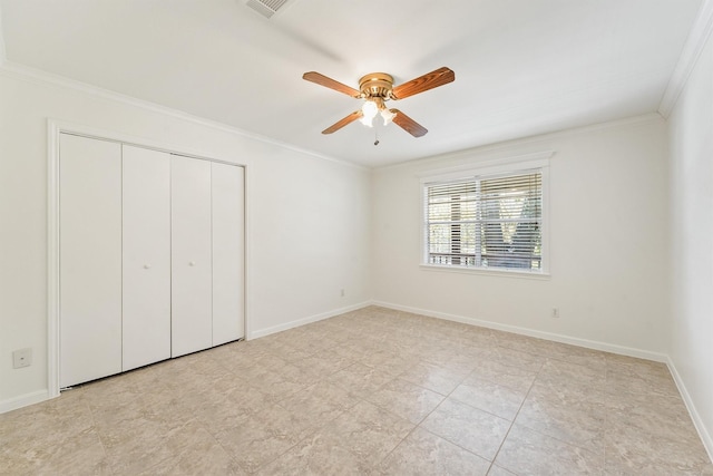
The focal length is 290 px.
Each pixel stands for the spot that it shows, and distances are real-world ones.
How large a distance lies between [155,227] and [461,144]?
3629 mm

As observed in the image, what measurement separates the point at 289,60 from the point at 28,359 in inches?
113

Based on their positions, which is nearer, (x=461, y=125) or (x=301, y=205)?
(x=461, y=125)

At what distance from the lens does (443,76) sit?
1.71 metres

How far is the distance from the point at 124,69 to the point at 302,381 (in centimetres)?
275

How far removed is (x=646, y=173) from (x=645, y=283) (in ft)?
3.61

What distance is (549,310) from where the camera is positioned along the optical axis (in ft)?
11.3

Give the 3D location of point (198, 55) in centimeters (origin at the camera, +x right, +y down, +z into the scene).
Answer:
(-105, -122, 196)

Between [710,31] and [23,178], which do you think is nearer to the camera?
[710,31]

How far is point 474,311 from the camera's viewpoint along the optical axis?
13.2 ft

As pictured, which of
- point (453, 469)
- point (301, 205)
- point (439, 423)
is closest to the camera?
point (453, 469)

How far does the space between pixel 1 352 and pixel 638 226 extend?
5.47 meters

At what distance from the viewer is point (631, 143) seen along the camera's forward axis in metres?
2.99

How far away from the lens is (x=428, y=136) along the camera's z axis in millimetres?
3508

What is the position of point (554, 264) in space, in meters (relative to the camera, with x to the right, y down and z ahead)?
(2.32, 0.31, 3.44)

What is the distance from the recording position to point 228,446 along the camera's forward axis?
1.72m

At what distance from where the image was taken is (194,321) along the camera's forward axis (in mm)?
3072

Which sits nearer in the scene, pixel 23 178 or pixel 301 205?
pixel 23 178

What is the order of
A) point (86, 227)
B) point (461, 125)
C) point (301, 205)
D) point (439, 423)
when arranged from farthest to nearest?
1. point (301, 205)
2. point (461, 125)
3. point (86, 227)
4. point (439, 423)

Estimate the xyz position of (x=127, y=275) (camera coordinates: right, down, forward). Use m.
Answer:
(-2.05, 0.34, 2.63)

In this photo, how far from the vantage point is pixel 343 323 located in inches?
161

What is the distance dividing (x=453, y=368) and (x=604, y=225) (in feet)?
7.35

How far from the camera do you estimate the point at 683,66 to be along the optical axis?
198cm
